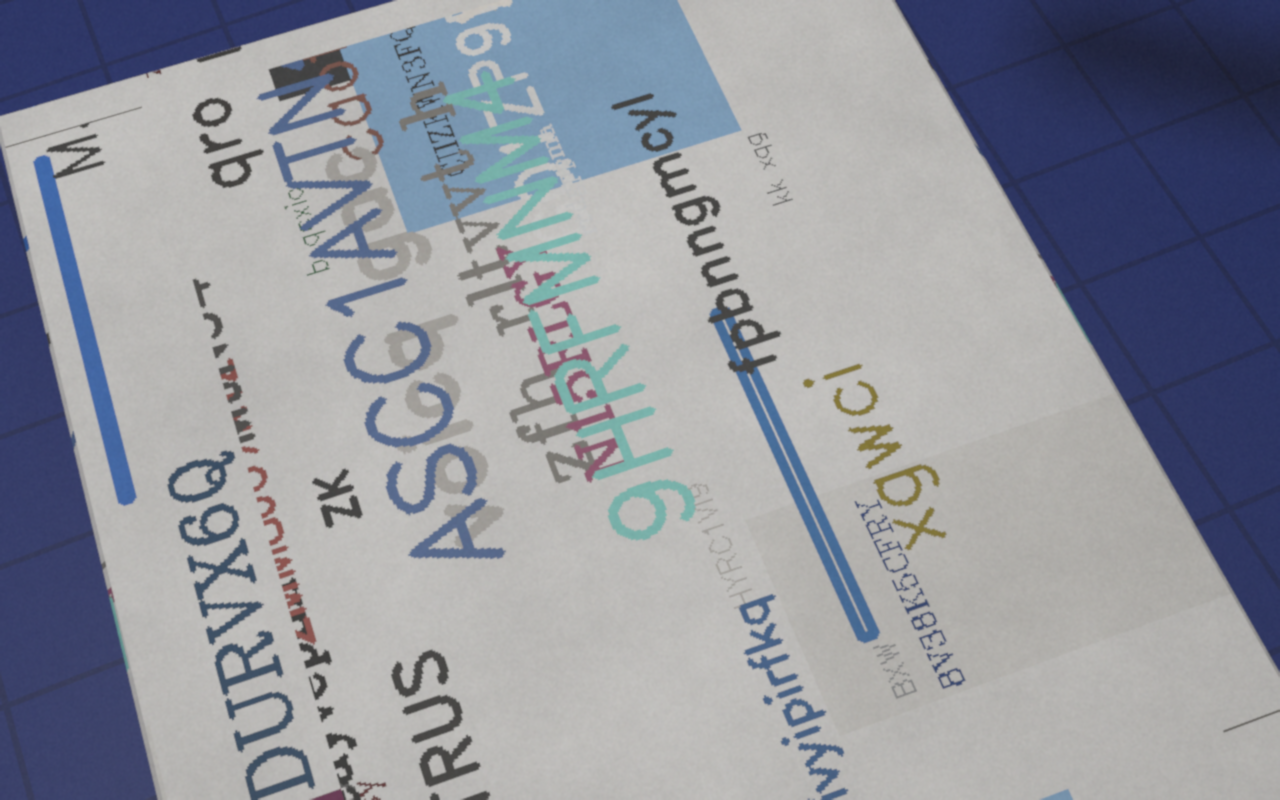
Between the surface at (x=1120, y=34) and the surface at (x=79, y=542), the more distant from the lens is the surface at (x=1120, y=34).
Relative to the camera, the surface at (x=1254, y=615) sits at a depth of 327 millimetres.
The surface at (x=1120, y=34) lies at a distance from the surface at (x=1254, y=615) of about 132 millimetres.
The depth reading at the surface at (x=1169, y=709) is 275 millimetres.
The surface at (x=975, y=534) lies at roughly 290 millimetres from the camera.
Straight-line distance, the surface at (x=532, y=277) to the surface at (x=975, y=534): 85 millimetres.
